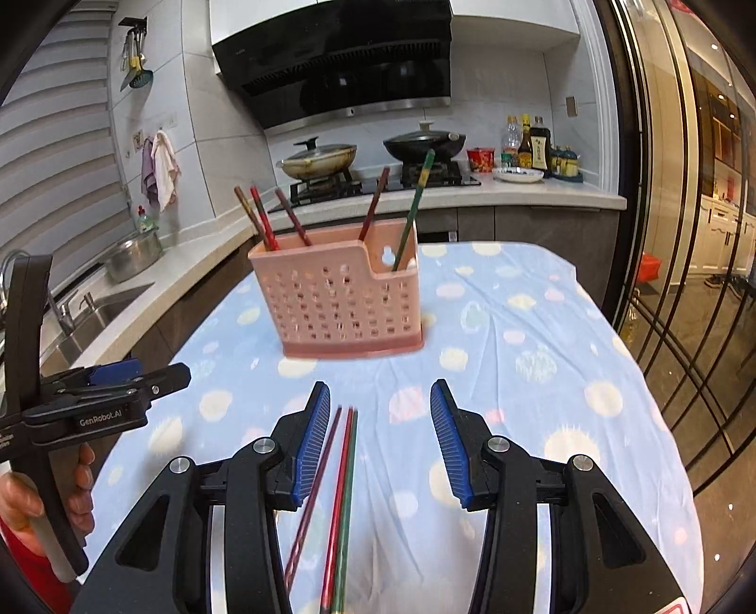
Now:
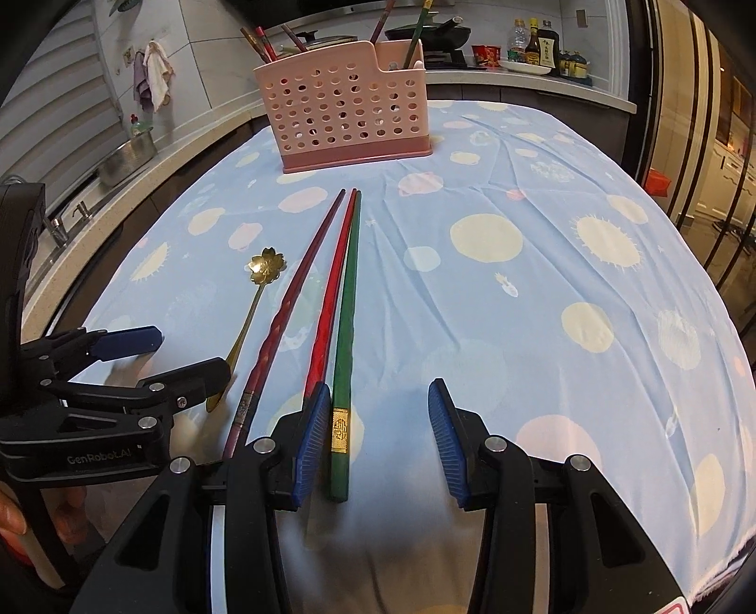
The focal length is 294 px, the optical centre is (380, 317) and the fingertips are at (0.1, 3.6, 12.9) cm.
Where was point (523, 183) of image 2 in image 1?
[504, 394]
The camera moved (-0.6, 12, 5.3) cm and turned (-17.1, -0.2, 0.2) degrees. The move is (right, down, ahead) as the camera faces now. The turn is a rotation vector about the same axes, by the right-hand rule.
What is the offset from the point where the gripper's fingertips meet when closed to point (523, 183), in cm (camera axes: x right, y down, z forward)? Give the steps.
Same point in image 1: (504, 394)
Lens distortion: too large to triangulate
Estimated depth: about 23.0 cm
Right of the camera: about 13.4 cm
Down from the camera: about -12.5 cm
From the fingertips = (right, down, depth) - fingertips = (13.4, -12.5, 23.0) - (0.1, 3.6, 12.9) = (13.3, -16.1, 10.1) cm
Would closing now pinch that exact spot? no
